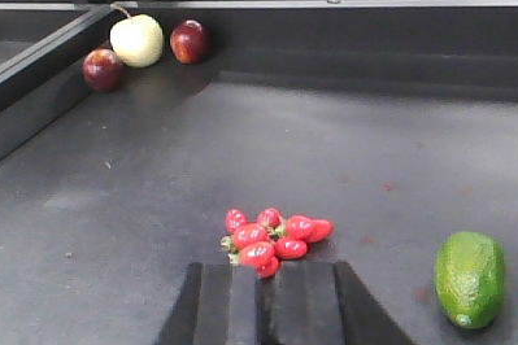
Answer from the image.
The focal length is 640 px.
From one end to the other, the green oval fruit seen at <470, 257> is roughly 73 mm.
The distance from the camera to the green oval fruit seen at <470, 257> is 471 mm.
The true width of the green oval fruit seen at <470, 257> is 48 mm.
